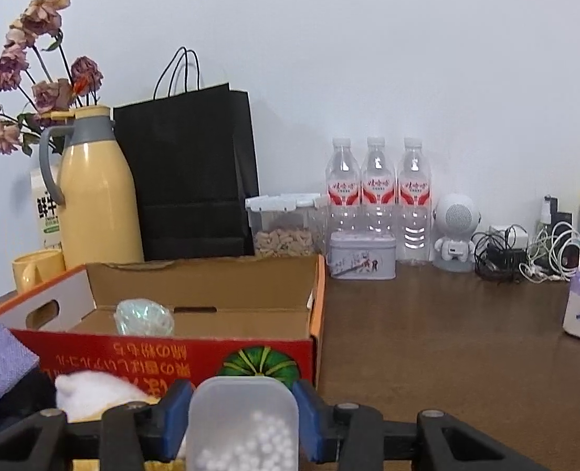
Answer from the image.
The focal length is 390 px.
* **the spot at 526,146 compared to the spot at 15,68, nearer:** the spot at 15,68
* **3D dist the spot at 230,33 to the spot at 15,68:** 16.5 inches
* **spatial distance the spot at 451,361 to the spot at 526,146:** 20.4 inches
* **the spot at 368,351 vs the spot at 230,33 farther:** the spot at 230,33
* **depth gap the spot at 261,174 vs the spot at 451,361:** 16.2 inches
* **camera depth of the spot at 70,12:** 29.5 inches
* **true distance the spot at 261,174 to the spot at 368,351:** 18.2 inches
